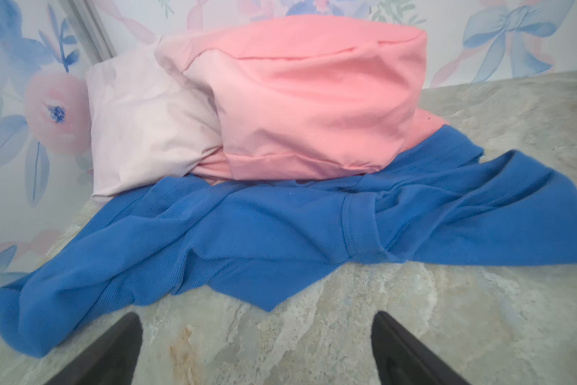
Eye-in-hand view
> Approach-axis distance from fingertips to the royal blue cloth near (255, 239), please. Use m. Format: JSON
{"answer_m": 0.103}
